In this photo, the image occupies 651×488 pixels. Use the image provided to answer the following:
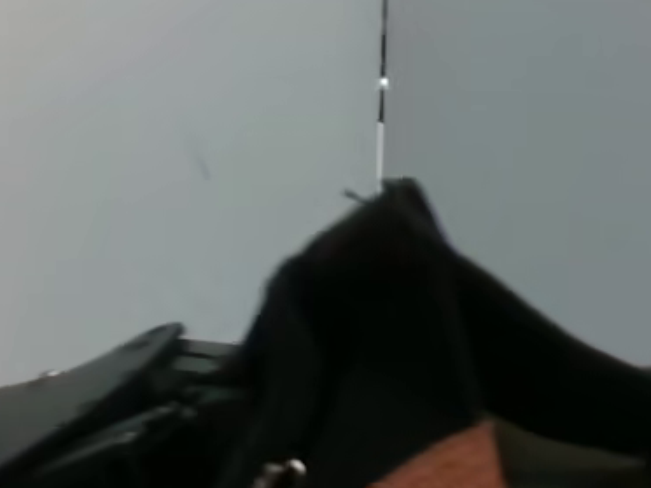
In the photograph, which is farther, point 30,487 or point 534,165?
point 534,165

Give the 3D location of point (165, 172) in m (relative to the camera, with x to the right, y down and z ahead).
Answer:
(-0.127, -0.057, 0.845)

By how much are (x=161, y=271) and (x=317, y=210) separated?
0.154 m

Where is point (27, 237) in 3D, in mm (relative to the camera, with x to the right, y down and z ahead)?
(-218, -5, 785)

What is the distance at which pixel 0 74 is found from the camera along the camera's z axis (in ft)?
2.586

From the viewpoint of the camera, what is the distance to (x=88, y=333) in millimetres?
801

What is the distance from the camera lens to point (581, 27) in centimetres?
76.0

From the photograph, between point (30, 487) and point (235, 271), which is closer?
point (30, 487)

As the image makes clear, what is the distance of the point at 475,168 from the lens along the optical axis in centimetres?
84.0

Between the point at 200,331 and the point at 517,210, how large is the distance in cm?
26.7

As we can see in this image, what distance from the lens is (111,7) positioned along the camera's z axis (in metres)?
0.837

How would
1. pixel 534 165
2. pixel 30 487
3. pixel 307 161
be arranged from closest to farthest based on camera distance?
pixel 30 487 → pixel 534 165 → pixel 307 161

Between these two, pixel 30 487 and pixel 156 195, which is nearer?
pixel 30 487

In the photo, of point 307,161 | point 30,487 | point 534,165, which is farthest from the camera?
point 307,161

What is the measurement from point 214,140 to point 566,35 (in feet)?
0.960

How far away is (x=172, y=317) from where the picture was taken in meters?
0.836

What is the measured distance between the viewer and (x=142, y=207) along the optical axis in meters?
0.833

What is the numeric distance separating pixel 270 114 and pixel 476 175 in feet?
0.614

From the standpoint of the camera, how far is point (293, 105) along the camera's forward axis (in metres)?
0.913

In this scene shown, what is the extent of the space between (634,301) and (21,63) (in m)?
0.473

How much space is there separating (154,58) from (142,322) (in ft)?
0.693

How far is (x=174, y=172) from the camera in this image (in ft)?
2.785

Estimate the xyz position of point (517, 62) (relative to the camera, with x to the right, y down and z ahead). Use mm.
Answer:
(148, -141, 814)
